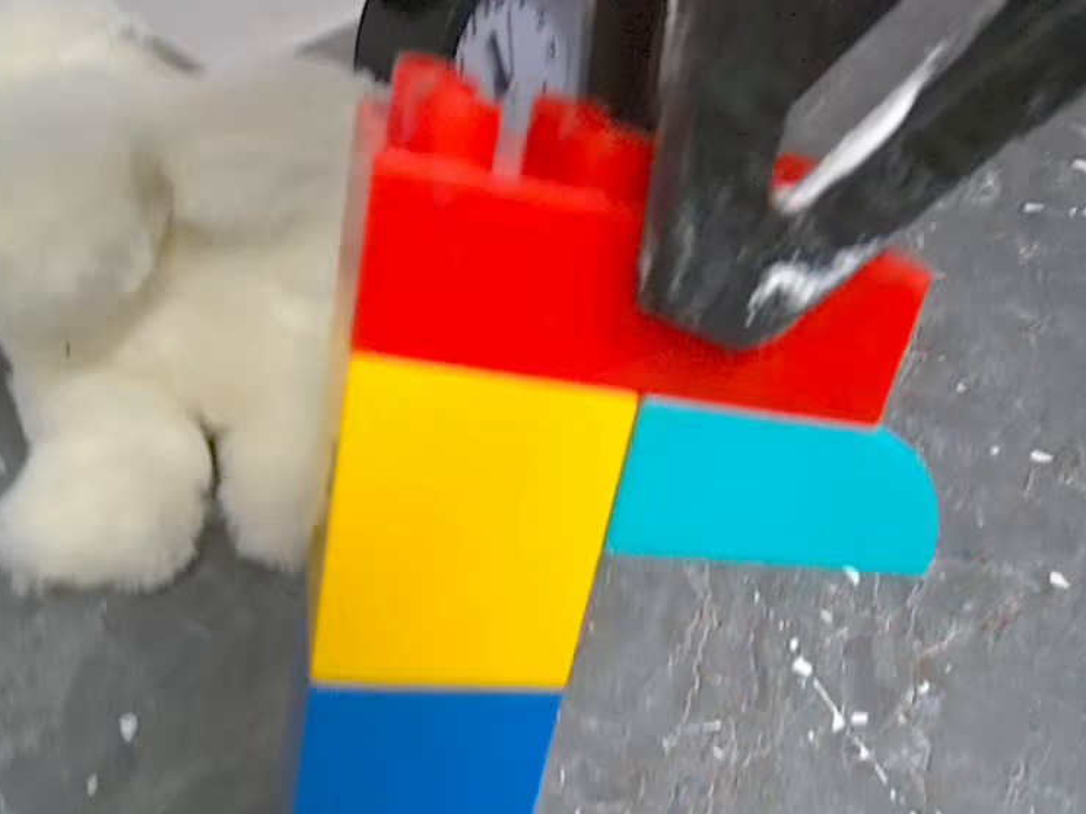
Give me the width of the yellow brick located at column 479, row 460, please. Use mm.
The yellow brick located at column 479, row 460 has a width of 30 millimeters.
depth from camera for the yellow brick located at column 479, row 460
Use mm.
From the viewpoint of this photo, the yellow brick located at column 479, row 460 is 103 millimeters away.
